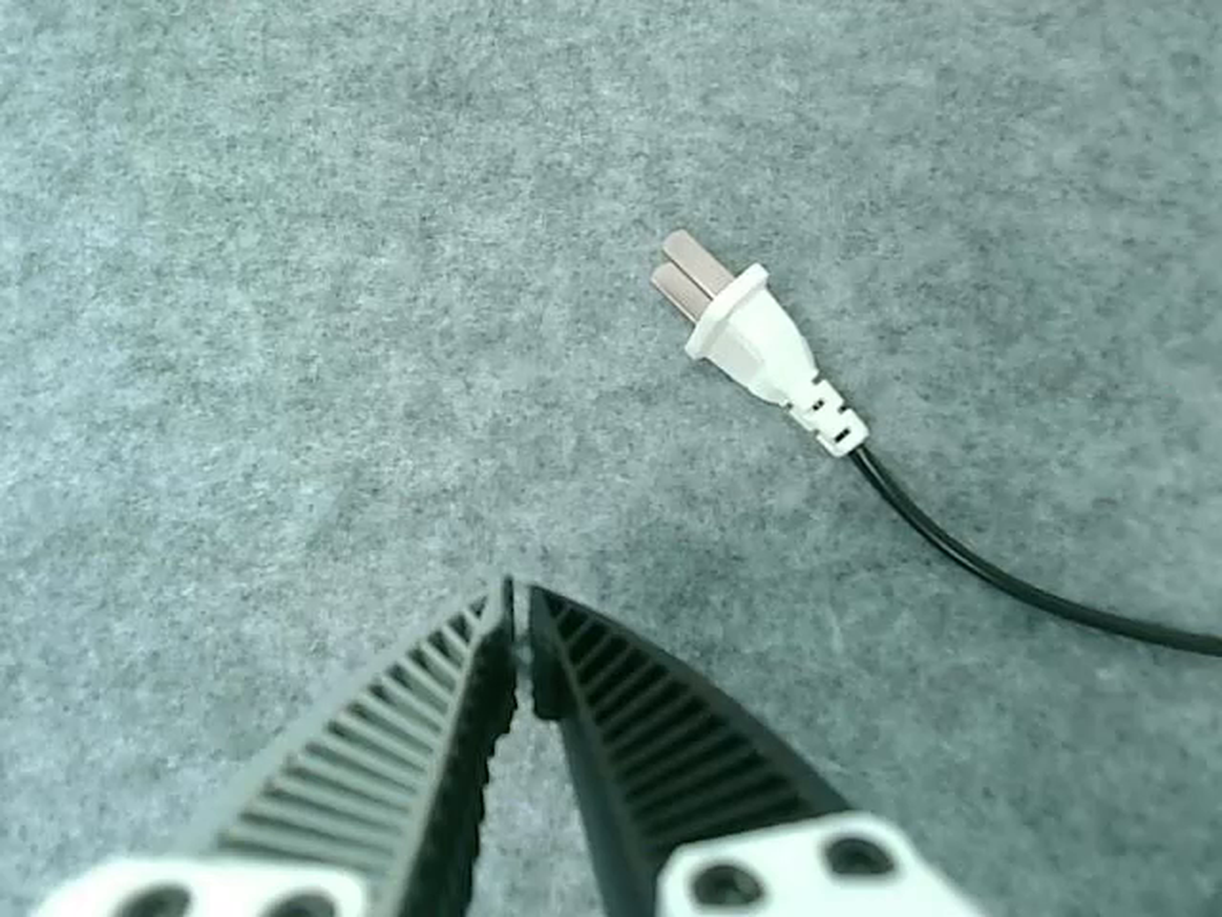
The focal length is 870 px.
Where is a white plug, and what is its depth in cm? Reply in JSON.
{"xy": [745, 335], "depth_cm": 15.0}
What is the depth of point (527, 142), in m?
0.180
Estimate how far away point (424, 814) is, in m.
0.082
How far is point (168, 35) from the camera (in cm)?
19.2
